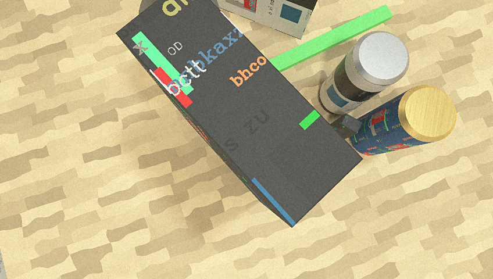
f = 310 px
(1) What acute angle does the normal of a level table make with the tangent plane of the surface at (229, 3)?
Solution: 0°.
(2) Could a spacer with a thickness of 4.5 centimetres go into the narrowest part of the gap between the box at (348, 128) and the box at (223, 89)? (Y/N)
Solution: Y.
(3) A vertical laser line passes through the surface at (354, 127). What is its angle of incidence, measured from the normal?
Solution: 1°.
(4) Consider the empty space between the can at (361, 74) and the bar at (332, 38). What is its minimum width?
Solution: 3.8 centimetres.
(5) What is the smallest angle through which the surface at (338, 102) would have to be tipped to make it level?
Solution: 90°.
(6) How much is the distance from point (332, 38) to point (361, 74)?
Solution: 15.4 centimetres.
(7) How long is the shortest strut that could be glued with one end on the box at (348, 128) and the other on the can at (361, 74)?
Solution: 1.2 centimetres.
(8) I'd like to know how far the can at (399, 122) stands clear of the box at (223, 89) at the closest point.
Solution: 9.2 centimetres.
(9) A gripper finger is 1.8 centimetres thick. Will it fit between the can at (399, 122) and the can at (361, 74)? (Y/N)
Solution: N.
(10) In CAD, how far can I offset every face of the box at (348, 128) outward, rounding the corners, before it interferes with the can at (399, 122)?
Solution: 0.5 centimetres.
